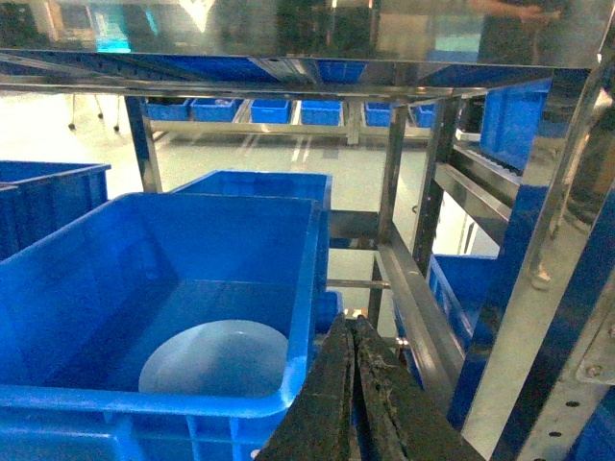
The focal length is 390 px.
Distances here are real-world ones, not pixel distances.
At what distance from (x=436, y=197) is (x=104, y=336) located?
796 millimetres

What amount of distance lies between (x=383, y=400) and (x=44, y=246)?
490mm

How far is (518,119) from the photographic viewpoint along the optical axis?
0.839 metres

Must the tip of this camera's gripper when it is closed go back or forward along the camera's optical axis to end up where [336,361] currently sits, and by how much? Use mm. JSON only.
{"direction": "back", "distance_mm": 22}

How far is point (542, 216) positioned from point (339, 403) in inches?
9.23

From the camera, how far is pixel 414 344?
0.614 metres

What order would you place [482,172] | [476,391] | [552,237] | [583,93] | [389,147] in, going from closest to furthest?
[583,93] → [552,237] → [476,391] → [482,172] → [389,147]

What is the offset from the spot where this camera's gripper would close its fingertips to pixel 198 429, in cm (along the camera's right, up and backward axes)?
(-8.2, -9.9, -14.3)

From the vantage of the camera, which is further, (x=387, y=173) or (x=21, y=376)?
(x=387, y=173)

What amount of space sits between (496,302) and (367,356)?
10.26 inches

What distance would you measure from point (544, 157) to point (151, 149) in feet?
3.252

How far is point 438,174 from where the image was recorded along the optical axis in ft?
3.057

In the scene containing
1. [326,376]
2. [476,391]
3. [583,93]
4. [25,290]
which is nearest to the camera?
[326,376]

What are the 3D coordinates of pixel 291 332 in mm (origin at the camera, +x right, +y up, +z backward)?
(-17, -74, -304)

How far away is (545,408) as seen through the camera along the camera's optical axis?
38.1cm

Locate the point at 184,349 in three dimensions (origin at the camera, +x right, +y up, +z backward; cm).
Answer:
(-17.8, -15.1, -52.8)

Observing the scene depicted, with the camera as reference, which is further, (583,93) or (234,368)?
(234,368)

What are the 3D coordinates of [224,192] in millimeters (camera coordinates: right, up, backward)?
(-251, 132, -1085)

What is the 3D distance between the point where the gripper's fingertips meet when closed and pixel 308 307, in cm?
24.4

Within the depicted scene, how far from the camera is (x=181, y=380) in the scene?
1.588 feet

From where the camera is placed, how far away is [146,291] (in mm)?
655

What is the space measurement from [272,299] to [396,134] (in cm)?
56.0

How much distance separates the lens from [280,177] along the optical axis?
1.082m

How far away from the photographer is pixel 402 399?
0.230 ft

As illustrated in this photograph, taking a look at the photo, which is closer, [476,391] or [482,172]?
[476,391]

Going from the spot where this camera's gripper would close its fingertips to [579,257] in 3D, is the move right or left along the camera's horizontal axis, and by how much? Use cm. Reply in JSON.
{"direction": "right", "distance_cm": 17.3}

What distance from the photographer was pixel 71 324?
1.628 feet
